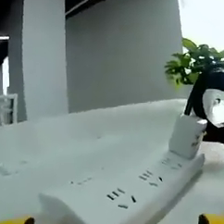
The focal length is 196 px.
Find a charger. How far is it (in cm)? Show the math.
Position in the image: (187, 135)
Opposite edges: (180, 156), (194, 113)
Apparent size = sqrt((194 - 180)^2 + (156 - 113)^2) = 45 px
True size: about 5.7 cm
Depth = focal length * true size / apparent size = 196 * 5.7 / 45 = 24.8 cm
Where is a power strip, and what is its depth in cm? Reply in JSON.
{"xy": [126, 193], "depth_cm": 16.1}
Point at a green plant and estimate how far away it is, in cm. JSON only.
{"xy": [195, 62], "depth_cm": 83.5}
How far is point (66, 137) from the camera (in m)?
0.476
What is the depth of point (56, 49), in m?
2.528
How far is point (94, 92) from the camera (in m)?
3.264
